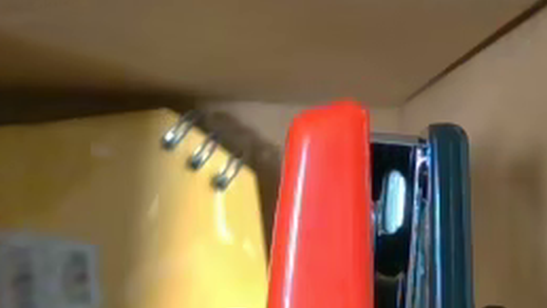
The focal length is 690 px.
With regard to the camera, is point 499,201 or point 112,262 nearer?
point 499,201

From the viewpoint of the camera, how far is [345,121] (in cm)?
9.0

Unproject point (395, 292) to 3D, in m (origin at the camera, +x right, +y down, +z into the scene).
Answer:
(0.016, 0.018, 0.088)

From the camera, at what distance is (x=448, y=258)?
8.5 cm

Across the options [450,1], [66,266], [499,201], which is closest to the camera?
[450,1]

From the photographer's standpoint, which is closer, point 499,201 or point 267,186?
point 499,201

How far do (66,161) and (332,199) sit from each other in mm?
115

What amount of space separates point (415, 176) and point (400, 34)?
57 millimetres

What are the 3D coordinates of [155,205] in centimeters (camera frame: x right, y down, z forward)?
(-3.0, 1.3, 18.5)

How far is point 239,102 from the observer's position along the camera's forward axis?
203 millimetres

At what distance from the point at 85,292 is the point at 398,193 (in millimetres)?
113

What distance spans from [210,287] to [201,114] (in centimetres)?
5.0

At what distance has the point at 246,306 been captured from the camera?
184mm

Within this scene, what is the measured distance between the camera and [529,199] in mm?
131

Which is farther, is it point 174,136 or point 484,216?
point 174,136

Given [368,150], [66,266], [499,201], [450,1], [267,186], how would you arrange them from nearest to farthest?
[368,150] < [450,1] < [499,201] < [66,266] < [267,186]

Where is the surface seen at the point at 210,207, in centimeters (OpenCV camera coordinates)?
(-1.6, 1.4, 18.6)

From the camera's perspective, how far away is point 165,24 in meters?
0.137

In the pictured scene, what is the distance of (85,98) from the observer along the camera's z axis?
19.3 cm

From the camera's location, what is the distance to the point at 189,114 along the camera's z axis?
199 millimetres

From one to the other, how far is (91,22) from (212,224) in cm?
6.9

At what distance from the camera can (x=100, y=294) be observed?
181 mm
